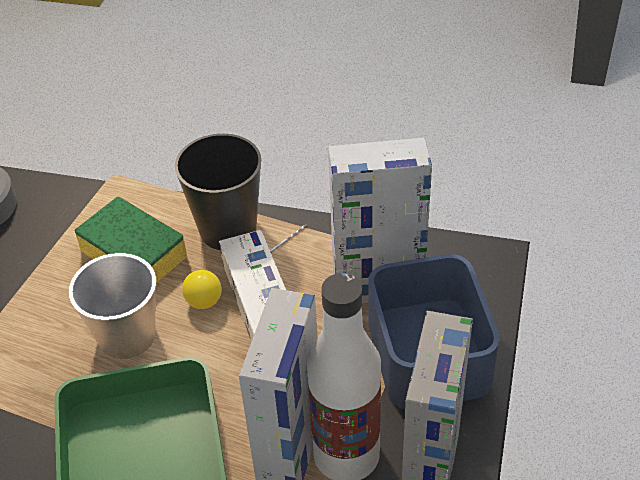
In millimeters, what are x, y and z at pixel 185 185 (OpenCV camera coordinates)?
(-136, -55, 1010)

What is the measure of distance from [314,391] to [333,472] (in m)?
0.112

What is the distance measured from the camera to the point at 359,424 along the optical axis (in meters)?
0.822

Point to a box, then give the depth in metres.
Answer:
[280, 386], 0.750 metres

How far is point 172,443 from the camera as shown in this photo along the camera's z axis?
917mm

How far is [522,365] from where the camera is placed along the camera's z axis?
5.859ft

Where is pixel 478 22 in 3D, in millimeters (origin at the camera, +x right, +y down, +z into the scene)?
(396, -543, 2498)

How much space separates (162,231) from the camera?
105.8 cm

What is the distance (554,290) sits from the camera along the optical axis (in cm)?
190.1

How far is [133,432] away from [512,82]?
1630mm

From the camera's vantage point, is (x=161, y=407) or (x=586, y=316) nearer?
(x=161, y=407)

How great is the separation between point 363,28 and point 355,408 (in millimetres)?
1822

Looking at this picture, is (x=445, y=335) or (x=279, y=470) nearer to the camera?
(x=445, y=335)

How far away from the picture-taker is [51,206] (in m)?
1.139

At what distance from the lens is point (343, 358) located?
0.770 metres

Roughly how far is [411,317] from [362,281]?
0.204ft

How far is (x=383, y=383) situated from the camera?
95.7 cm

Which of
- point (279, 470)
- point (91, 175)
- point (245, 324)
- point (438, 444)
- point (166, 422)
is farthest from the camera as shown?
point (91, 175)
